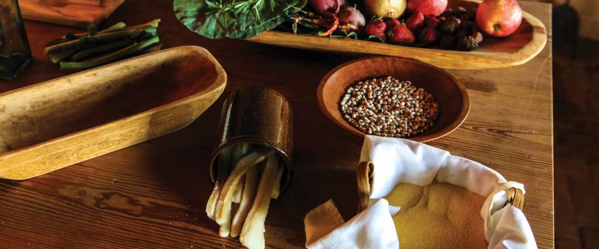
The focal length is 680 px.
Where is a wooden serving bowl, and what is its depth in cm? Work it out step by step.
Position in the image: (400, 71)
Opposite edges: (320, 81), (469, 100)
Size in the image = √((469 - 320)² + (100 - 81)²) = 150 px
Actual size ≈ 21.6 cm
Distance = focal length × actual size / size in the image = 680 × 21.6 / 150 = 97.9 cm
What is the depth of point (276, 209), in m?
0.858
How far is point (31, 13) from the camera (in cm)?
117.0
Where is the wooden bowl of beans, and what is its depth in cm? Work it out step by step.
Position in the image: (393, 99)
Opposite edges: (318, 90), (469, 106)
Size in the image = √((469 - 318)² + (106 - 90)²) = 152 px
Actual size ≈ 21.9 cm
Distance = focal length × actual size / size in the image = 680 × 21.9 / 152 = 98.0 cm
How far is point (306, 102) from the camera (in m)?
1.014
